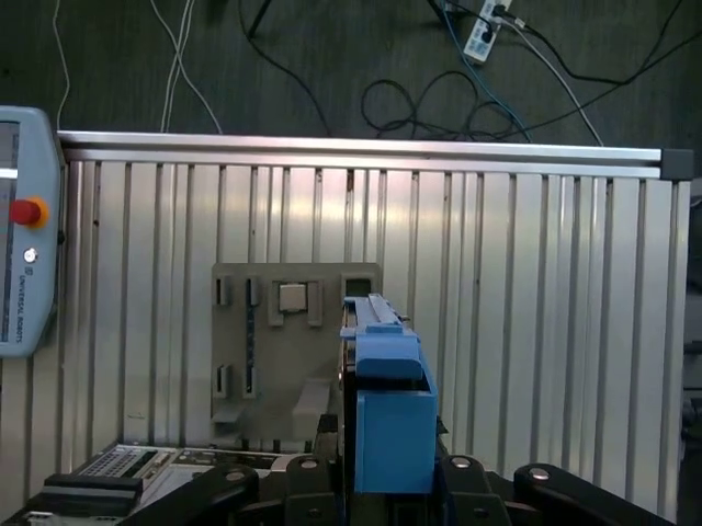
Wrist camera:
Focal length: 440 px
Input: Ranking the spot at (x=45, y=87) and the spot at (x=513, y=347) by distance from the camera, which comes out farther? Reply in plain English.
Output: The spot at (x=45, y=87) is further.
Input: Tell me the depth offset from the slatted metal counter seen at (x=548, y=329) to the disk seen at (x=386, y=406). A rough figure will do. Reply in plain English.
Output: Just about -42 cm.
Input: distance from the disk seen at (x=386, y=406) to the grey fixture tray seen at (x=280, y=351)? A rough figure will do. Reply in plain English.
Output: About 43 cm, straight-line.
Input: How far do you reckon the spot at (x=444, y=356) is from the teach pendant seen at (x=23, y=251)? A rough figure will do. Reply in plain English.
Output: Somewhere around 52 cm.
